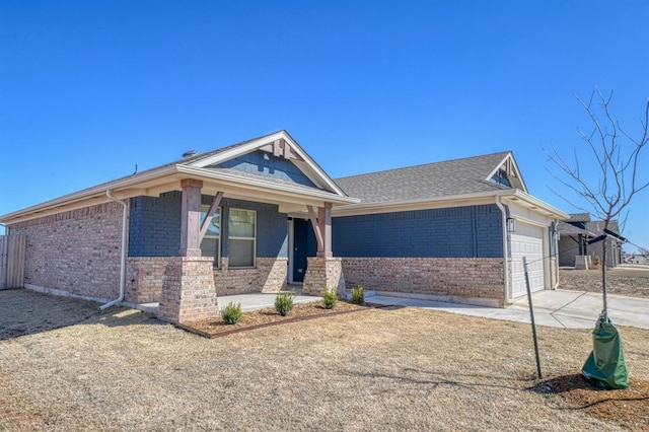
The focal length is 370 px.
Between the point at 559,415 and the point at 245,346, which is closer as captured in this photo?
the point at 559,415

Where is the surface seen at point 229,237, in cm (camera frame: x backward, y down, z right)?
(-1053, 61, -266)

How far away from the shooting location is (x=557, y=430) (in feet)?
9.89

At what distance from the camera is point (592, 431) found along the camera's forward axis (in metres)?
2.98

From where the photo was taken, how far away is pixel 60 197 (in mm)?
10836

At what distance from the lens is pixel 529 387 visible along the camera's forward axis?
3984 millimetres

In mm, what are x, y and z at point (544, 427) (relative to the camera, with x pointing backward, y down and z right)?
(-3066, 1730, 1797)

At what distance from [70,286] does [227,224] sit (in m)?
4.98

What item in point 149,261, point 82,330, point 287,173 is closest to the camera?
point 82,330

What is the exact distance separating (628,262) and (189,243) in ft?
199

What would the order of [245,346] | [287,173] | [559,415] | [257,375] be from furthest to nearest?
1. [287,173]
2. [245,346]
3. [257,375]
4. [559,415]

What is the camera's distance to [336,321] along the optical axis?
24.4 ft

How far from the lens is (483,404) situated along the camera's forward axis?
3.54 meters

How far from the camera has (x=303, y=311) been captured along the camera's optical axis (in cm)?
818

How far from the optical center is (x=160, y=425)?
310cm

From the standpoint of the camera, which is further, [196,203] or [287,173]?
[287,173]

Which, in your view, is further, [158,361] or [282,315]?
[282,315]

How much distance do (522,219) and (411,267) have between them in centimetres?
384

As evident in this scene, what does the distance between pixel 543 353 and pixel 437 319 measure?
2729mm

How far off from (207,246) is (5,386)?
20.1 feet

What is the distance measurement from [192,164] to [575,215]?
3595 cm

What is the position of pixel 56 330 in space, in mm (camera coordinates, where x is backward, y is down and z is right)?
(-6633, 2019, -4748)

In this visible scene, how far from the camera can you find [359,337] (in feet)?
20.6
